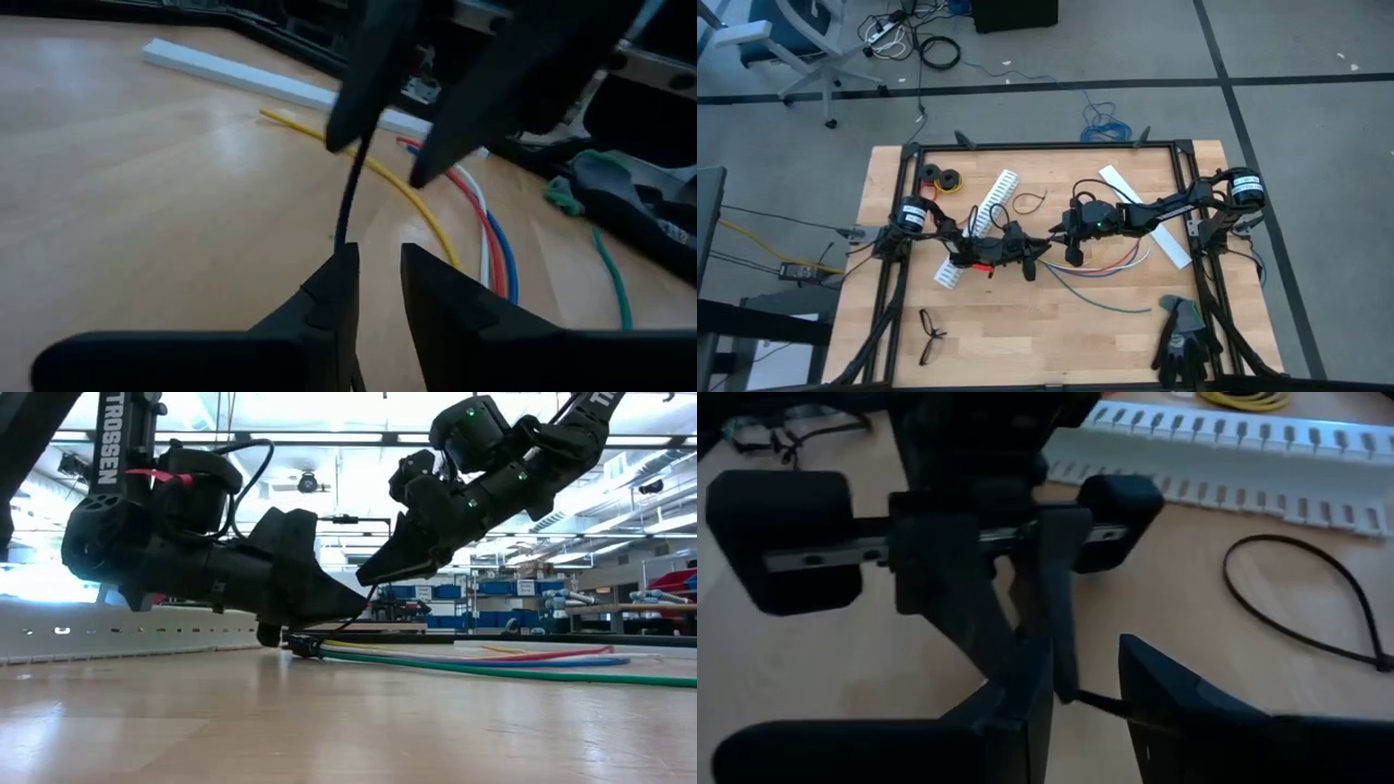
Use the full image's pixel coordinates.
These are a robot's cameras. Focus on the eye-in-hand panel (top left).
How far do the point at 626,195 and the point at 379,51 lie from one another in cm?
41.6

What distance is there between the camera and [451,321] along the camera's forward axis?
0.068m

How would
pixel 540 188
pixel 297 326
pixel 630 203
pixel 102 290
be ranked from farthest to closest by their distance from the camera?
1. pixel 540 188
2. pixel 630 203
3. pixel 102 290
4. pixel 297 326

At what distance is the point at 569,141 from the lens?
0.457 meters

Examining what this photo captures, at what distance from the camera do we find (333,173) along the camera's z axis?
26.0cm

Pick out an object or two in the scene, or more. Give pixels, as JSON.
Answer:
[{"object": "ziptie", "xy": [345, 212]}]

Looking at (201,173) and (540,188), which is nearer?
(201,173)

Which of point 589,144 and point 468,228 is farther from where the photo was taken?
point 589,144

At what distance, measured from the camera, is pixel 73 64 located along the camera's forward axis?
254mm

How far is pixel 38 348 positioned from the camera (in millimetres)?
102

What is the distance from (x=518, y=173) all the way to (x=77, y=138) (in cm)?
45.0

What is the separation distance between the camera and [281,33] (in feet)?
1.824

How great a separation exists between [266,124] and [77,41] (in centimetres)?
17.2

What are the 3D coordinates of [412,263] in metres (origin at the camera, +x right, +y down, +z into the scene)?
(0.016, 0.017, 0.092)

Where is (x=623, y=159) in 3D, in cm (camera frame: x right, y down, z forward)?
(33.5, -4.8, 42.9)

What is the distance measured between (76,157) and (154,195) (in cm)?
4.5

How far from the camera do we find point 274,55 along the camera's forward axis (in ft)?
1.627

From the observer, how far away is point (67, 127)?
0.626ft
